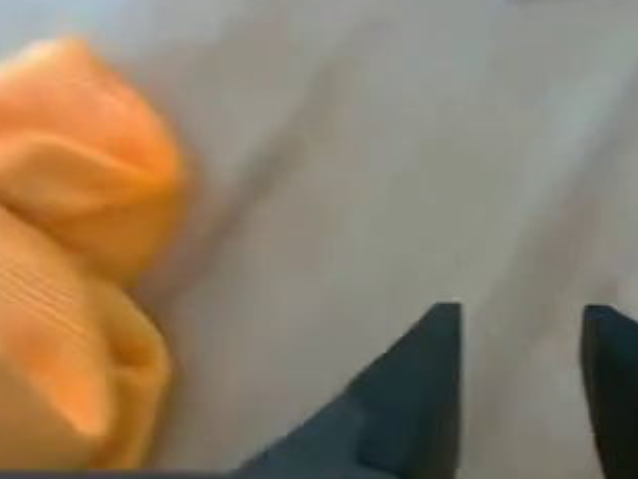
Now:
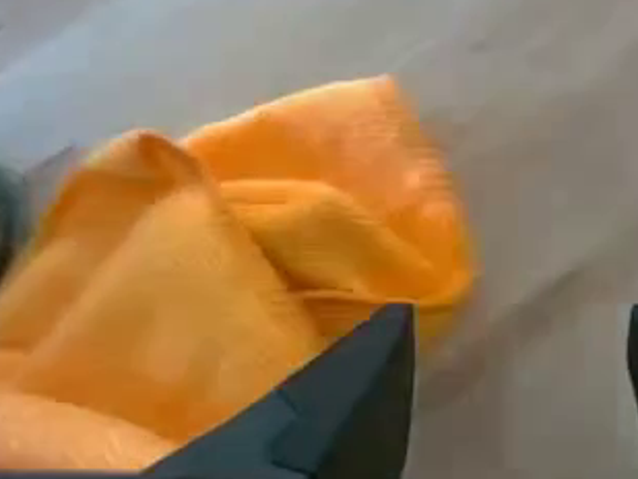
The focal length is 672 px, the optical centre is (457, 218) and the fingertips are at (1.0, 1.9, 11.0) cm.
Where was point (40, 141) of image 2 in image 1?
out of view
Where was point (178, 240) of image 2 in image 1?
out of view
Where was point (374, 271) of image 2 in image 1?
[95, 188]
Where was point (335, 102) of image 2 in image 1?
[32, 70]
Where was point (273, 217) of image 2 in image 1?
out of view
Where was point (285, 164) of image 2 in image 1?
out of view
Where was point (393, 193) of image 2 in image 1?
[98, 125]
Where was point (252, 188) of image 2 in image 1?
out of view
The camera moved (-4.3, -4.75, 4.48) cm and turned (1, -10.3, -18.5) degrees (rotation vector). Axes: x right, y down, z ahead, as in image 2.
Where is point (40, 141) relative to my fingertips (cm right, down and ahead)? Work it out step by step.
In image 1: out of view, so can't triangulate
Estimated depth ≈ 22.0 cm
Right of the camera = (x - centre x) * depth / focal length = (40 - 457) * 22.0 / 672 = -13.7 cm
Down from the camera = (y - centre y) * depth / focal length = (141 - 218) * 22.0 / 672 = -2.5 cm
From the fingertips = (right, down, depth) - fingertips = (-13.7, -2.5, 22.0) - (1.0, 1.9, 11.0) = (-14.7, -4.4, 11.0) cm
Between the fingers? no
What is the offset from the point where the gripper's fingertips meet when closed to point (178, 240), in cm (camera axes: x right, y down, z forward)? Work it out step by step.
In image 1: out of view, so can't triangulate
Estimated depth ≈ 16.0 cm
Right of the camera = (x - centre x) * depth / focal length = (178 - 457) * 16.0 / 672 = -6.6 cm
Down from the camera = (y - centre y) * depth / focal length = (240 - 218) * 16.0 / 672 = 0.5 cm
From the fingertips = (right, down, depth) - fingertips = (-6.6, 0.5, 16.0) - (1.0, 1.9, 11.0) = (-7.6, -1.4, 5.0) cm
Between the fingers? no
